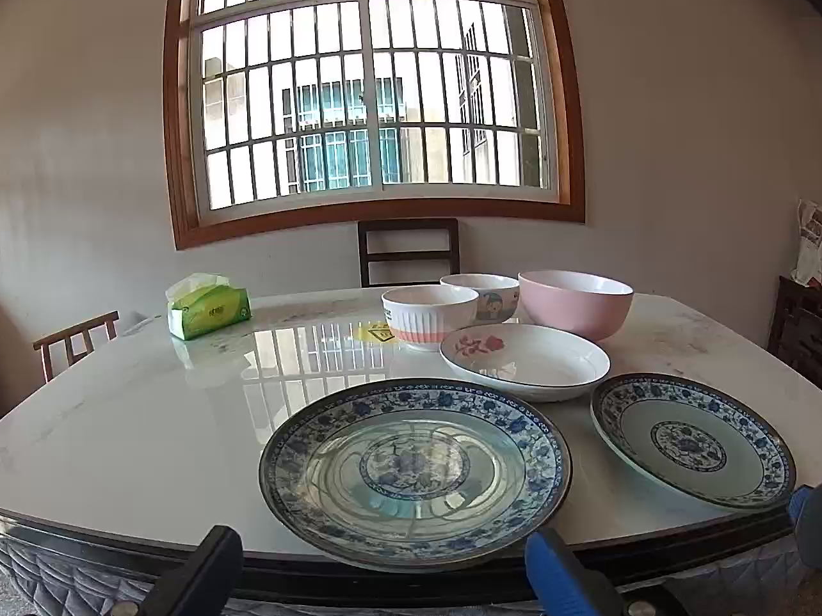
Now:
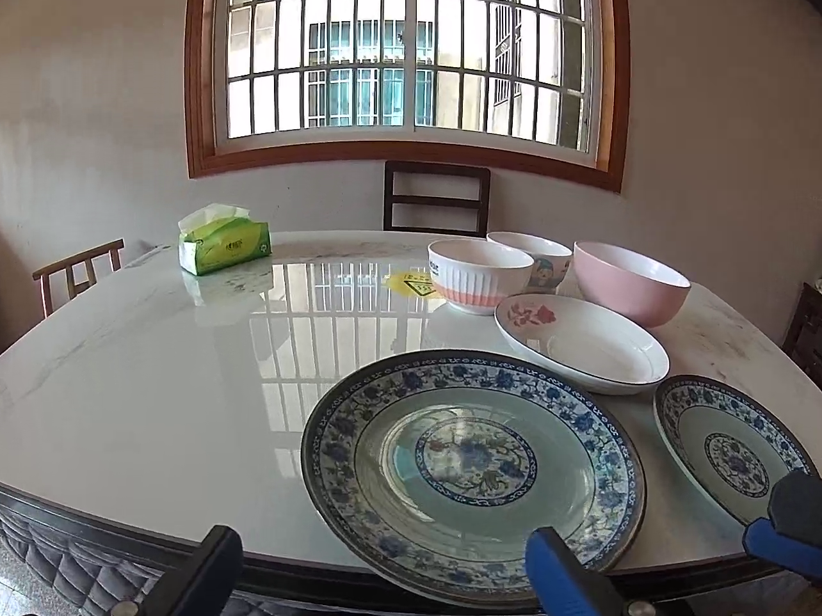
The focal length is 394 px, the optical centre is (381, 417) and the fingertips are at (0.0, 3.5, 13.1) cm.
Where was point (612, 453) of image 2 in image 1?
[542, 447]
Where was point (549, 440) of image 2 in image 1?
[484, 444]
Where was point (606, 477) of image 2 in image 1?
[536, 467]
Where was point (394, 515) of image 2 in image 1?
[339, 512]
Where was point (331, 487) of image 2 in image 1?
[286, 492]
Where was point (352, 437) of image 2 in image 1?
[306, 455]
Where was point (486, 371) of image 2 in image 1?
[428, 394]
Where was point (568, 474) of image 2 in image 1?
[500, 469]
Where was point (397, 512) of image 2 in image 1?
[342, 509]
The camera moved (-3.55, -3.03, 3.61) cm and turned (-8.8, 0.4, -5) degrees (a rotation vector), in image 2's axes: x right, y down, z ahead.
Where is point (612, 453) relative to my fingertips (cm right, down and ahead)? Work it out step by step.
In image 1: (542, 447)
Lens distortion: too large to triangulate
Depth by eye ≈ 19.5 cm
Right of the camera ≈ 13.0 cm
Down from the camera ≈ 2.1 cm
From the fingertips = (right, down, depth) - fingertips = (13.0, 2.1, 19.5) - (0.0, 3.5, 13.1) = (13.0, -1.4, 6.4) cm
If I closed now, would that point be between the fingertips? no
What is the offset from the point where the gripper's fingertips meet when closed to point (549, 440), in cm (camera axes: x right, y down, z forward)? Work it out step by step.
In image 1: (484, 444)
Lens distortion: too large to triangulate
Depth by eye ≈ 22.2 cm
Right of the camera ≈ 10.1 cm
Down from the camera ≈ 1.4 cm
From the fingertips = (right, down, depth) - fingertips = (10.1, 1.4, 22.2) - (0.0, 3.5, 13.1) = (10.1, -2.1, 9.1) cm
If I closed now, would that point be between the fingertips? no
